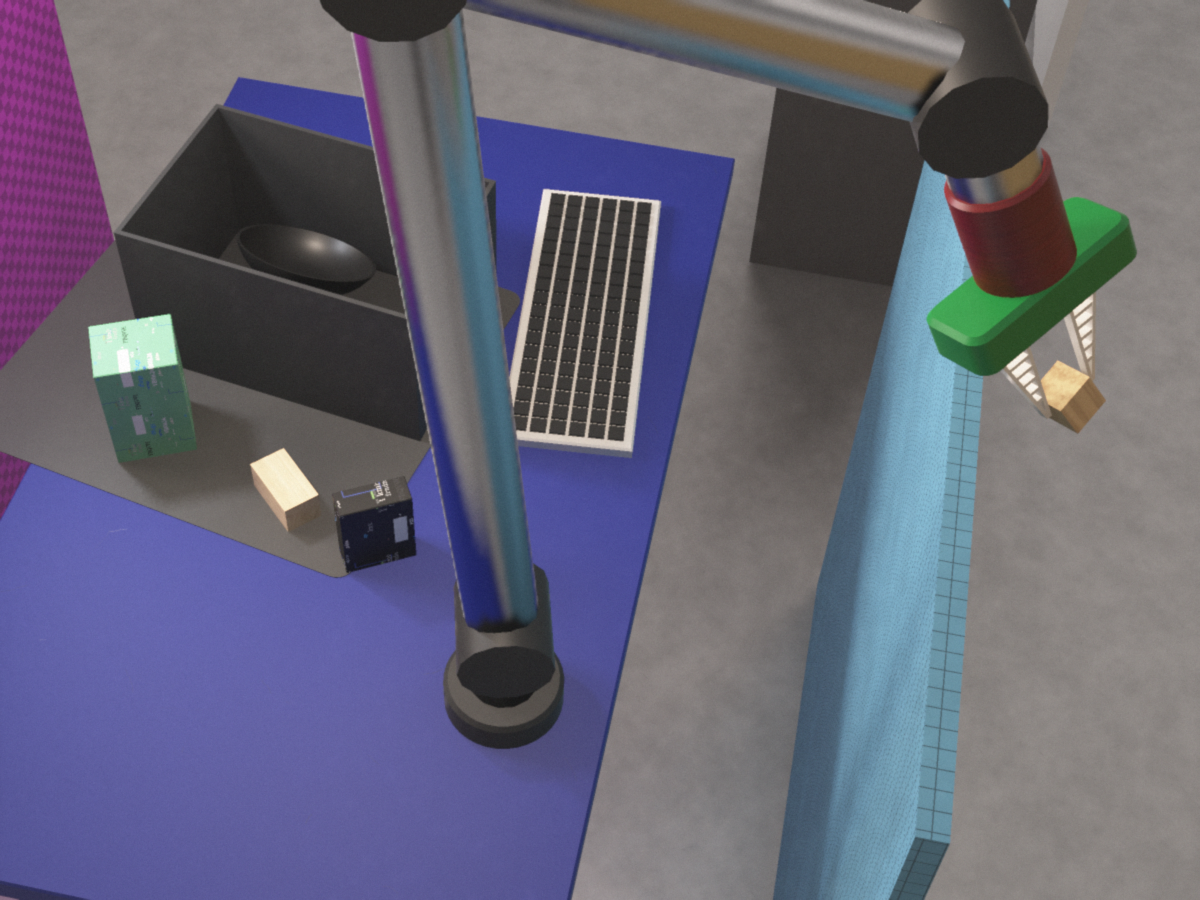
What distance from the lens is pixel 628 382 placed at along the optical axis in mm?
1659

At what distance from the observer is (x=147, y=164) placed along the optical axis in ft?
9.976

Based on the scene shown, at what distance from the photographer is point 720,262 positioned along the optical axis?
294.3 centimetres

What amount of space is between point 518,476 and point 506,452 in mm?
41

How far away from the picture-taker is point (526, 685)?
134.7cm

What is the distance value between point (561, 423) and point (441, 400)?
1.744 ft

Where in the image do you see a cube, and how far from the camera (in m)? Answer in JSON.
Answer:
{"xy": [1071, 396], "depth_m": 1.164}

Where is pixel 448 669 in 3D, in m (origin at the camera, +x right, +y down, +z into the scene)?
(-0.129, 0.187, 1.419)

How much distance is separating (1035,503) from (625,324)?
3.796 feet

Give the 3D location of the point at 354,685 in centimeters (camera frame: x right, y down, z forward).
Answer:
(-21.3, 20.4, 144.5)

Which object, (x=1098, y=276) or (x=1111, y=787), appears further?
(x=1111, y=787)

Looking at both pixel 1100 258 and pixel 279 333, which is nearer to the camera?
pixel 1100 258

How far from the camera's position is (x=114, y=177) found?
9.892 feet

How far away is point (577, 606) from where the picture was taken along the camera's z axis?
1.506 m

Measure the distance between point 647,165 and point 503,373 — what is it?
0.845 m

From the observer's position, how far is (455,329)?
1035 mm

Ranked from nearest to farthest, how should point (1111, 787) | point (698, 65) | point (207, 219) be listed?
point (698, 65) → point (207, 219) → point (1111, 787)

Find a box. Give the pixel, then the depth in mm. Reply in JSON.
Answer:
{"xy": [142, 388], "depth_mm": 1516}

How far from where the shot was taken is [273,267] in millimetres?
1594
